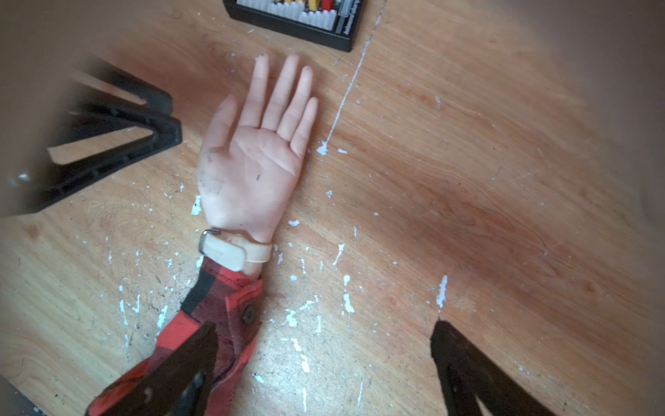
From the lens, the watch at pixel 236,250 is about 18.2 cm away.
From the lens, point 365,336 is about 22.0 cm away.
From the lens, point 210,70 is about 25.7 cm away.
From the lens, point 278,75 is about 25.4 cm away.
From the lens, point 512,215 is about 22.8 cm away.
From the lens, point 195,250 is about 23.4 cm away.
